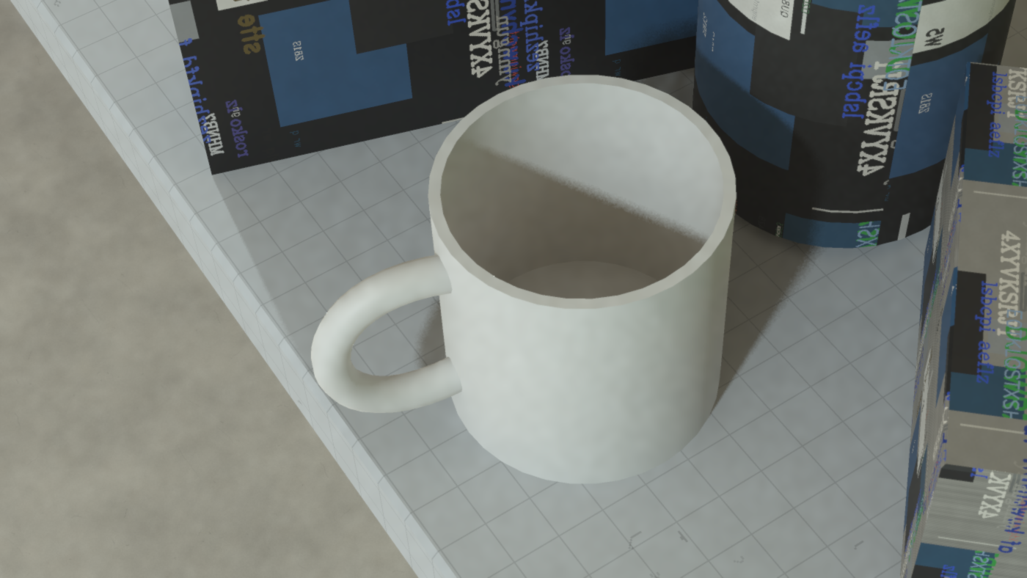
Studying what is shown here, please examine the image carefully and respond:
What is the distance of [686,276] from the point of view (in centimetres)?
44.2

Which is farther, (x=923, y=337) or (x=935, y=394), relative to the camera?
(x=923, y=337)

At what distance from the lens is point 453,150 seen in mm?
471

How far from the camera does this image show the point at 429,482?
501 mm

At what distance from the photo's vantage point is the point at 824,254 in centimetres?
54.4

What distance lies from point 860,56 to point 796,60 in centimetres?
1.7

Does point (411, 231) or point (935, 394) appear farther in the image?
point (411, 231)

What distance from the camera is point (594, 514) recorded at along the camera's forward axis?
1.619ft

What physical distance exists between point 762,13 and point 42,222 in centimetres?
102.7

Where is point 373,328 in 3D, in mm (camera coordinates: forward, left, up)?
(533, 40, -11)

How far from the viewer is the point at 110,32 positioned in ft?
2.00

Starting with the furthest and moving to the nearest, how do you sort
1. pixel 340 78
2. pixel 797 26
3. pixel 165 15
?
pixel 165 15
pixel 340 78
pixel 797 26

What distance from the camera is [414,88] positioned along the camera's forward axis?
0.56 meters

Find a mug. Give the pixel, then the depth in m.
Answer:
(565, 230), 0.529 m

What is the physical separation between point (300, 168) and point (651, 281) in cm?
11.6

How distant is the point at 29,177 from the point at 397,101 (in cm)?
94.2

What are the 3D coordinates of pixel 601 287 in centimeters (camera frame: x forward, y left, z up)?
(53.4, -2.5, 0.1)

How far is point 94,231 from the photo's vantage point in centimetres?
141.0
